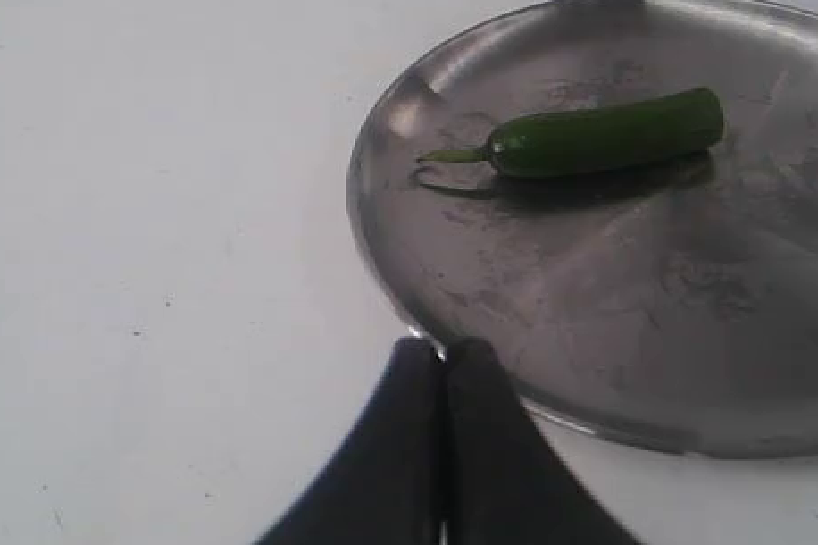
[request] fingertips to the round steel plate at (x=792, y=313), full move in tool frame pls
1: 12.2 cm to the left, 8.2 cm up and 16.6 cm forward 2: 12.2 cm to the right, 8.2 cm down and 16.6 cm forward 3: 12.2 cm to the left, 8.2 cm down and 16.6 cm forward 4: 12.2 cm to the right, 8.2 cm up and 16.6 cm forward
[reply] 2: 12.2 cm to the right, 8.2 cm down and 16.6 cm forward
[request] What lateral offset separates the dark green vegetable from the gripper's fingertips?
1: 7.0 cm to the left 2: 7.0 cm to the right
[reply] 2: 7.0 cm to the right
